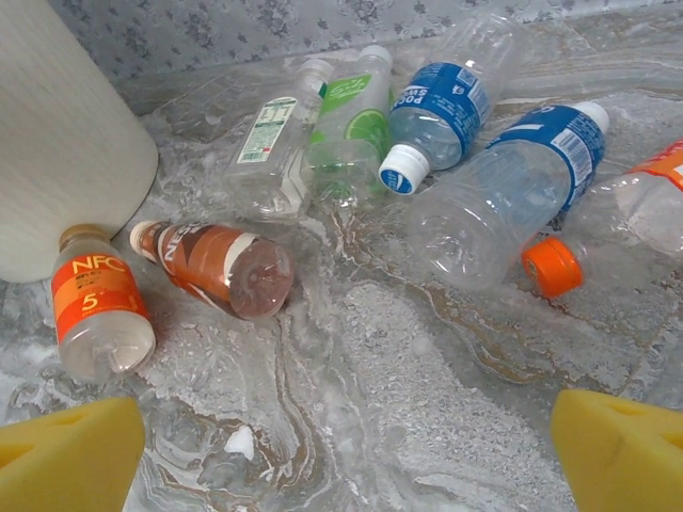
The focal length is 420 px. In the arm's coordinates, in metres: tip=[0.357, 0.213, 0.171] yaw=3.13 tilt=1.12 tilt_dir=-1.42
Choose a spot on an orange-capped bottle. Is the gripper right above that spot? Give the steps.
Orange-capped bottle: at (552, 265)
Spot straight below the gripper: (444, 498)
Offset right in the picture ~ 0.077 m
Offset up in the picture ~ 0.098 m
Picture right, in the arm's axes = (cos(yaw), sin(yaw)) = (cos(3.13), sin(3.13)) = (-1.000, 0.012)
Picture up, in the arm's axes = (-sin(yaw), cos(yaw)) = (-0.012, -1.000)
Move = offset right * picture right + offset up * picture up = 0.077 * (-1.000, 0.012) + 0.098 * (-0.012, -1.000) = (-0.078, -0.097) m
Target = tip + move = (0.357, 0.213) + (-0.078, -0.097) = (0.279, 0.116) m
Distance to move = sqrt((-0.078)**2 + (-0.097)**2) = 0.124 m
Lined up (within 0.02 m)? 0.124 >= 0.02, so no
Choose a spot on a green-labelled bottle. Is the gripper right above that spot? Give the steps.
Green-labelled bottle: at (347, 123)
Spot straight below the gripper: (444, 498)
Offset right in the picture ~ -0.024 m
Offset up in the picture ~ 0.230 m
Picture right, in the arm's axes = (cos(yaw), sin(yaw)) = (cos(3.13), sin(3.13)) = (-1.000, 0.012)
Picture up, in the arm's axes = (-sin(yaw), cos(yaw)) = (-0.012, -1.000)
Move = offset right * picture right + offset up * picture up = -0.024 * (-1.000, 0.012) + 0.230 * (-0.012, -1.000) = (0.021, -0.230) m
Target = tip + move = (0.357, 0.213) + (0.021, -0.230) = (0.378, -0.017) m
Distance to move = sqrt(0.021**2 + (-0.230)**2) = 0.231 m
Lined up (within 0.02 m)? 0.231 >= 0.02, so no
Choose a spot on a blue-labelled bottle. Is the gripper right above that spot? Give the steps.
Blue-labelled bottle: at (438, 101)
Spot straight below the gripper: (444, 498)
Offset right in the picture ~ 0.040 m
Offset up in the picture ~ 0.221 m
Picture right, in the arm's axes = (cos(yaw), sin(yaw)) = (cos(3.13), sin(3.13)) = (-1.000, 0.012)
Picture up, in the arm's axes = (-sin(yaw), cos(yaw)) = (-0.012, -1.000)
Move = offset right * picture right + offset up * picture up = 0.040 * (-1.000, 0.012) + 0.221 * (-0.012, -1.000) = (-0.043, -0.221) m
Target = tip + move = (0.357, 0.213) + (-0.043, -0.221) = (0.314, -0.008) m
Distance to move = sqrt((-0.043)**2 + (-0.221)**2) = 0.225 m
Lined up (within 0.02 m)? 0.225 >= 0.02, so no
